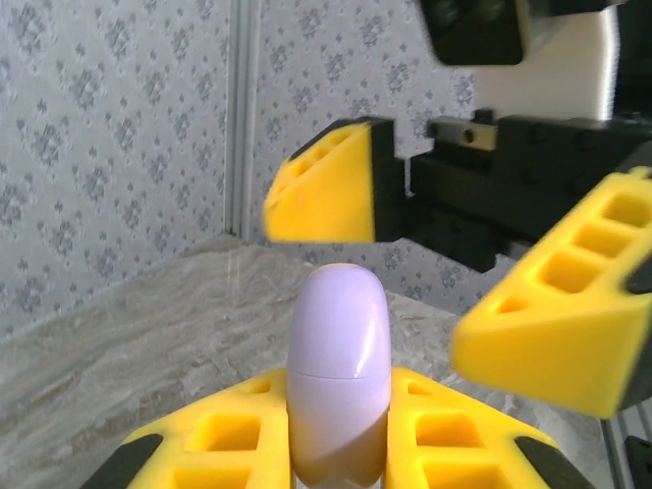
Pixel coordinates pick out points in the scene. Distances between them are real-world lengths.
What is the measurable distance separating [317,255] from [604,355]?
781 mm

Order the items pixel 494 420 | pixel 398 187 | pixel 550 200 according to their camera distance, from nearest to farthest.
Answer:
1. pixel 494 420
2. pixel 550 200
3. pixel 398 187

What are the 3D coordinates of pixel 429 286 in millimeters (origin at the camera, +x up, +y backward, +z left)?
(-80, -774, -190)

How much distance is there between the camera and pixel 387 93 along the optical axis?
2.245 ft

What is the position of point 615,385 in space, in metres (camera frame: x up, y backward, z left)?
(-0.030, -0.085, -0.061)

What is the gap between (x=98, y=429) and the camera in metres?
0.409

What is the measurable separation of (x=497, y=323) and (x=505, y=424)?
2.5 centimetres

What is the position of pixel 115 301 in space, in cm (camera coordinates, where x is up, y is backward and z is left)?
(-8.4, -60.0, 32.5)

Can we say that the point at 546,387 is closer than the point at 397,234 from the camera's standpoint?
Yes

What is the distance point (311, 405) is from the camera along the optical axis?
0.070 metres

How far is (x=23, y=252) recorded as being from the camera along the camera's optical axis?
1.675 ft

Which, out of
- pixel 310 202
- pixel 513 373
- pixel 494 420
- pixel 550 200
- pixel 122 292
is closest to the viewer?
pixel 494 420

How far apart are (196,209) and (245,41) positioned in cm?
33.1

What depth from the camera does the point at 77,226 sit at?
22.42 inches

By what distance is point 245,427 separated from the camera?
0.228ft

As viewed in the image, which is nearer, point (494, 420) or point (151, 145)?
point (494, 420)

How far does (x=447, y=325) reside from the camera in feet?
2.164

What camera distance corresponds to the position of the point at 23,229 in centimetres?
50.3

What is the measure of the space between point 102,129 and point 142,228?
181 mm

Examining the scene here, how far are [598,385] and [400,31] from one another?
0.675 metres

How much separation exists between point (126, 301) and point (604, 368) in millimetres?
640

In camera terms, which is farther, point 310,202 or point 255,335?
point 255,335

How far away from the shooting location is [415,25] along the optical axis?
2.071ft
